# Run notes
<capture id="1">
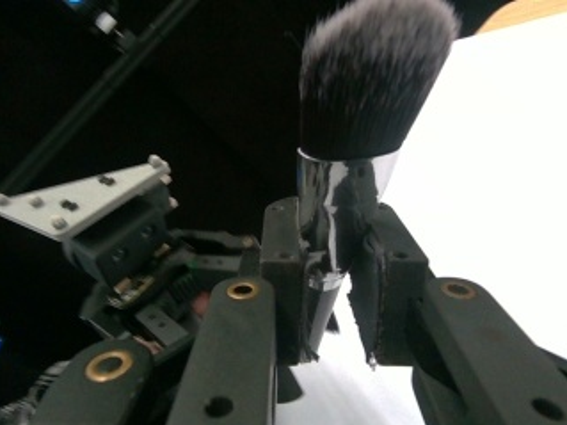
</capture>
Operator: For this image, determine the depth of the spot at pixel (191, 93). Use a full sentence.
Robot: Seen from the camera, the spot at pixel (191, 93) lies at a depth of 1.060m.
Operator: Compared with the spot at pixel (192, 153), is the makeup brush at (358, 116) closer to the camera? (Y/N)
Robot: Y
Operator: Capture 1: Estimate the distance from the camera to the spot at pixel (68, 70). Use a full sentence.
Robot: In camera coordinates, the spot at pixel (68, 70) has a depth of 0.842m.
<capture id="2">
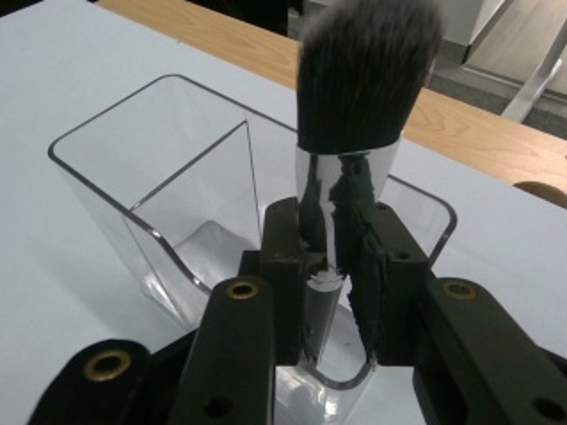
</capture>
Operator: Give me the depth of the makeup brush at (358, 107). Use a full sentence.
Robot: In this image, the depth of the makeup brush at (358, 107) is roughly 0.067m.
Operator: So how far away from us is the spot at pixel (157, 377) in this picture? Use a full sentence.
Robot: Looking through the camera, the spot at pixel (157, 377) is about 0.062m away.
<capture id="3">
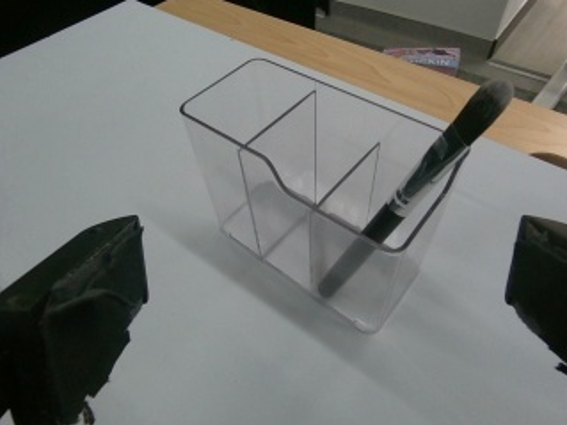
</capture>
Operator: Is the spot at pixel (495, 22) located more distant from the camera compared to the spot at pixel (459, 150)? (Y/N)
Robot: Y
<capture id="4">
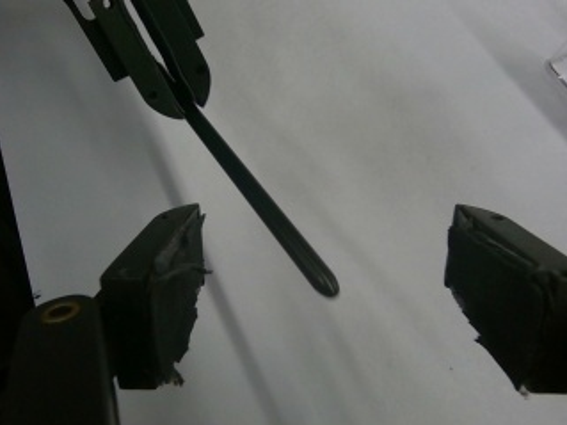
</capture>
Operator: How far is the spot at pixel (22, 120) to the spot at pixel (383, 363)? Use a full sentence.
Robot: The 3D distance between the spot at pixel (22, 120) and the spot at pixel (383, 363) comes to 0.218m.
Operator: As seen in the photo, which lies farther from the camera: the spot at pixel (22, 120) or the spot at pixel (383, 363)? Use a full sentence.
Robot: Comparing how far the spot at pixel (22, 120) and the spot at pixel (383, 363) are from the camera, the farther is the spot at pixel (22, 120).
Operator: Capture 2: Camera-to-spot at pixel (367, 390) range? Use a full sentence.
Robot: The estimated depth of the spot at pixel (367, 390) from the camera is 0.177m.
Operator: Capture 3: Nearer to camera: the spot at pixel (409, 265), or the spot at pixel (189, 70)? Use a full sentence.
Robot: Of the two, the spot at pixel (409, 265) and the spot at pixel (189, 70), the one nearest the camera is the spot at pixel (409, 265).
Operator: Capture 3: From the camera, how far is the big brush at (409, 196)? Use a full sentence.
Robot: The range from the camera to the big brush at (409, 196) is 0.174m.
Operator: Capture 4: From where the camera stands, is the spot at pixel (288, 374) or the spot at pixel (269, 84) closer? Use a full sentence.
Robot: Between the spot at pixel (288, 374) and the spot at pixel (269, 84), the one that comes first in depth is the spot at pixel (288, 374).
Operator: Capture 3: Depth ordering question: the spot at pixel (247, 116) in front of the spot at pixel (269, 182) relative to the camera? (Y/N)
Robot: N
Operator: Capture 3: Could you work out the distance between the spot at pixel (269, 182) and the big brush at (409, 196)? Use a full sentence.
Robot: distance from the spot at pixel (269, 182) to the big brush at (409, 196) is roughly 0.064m
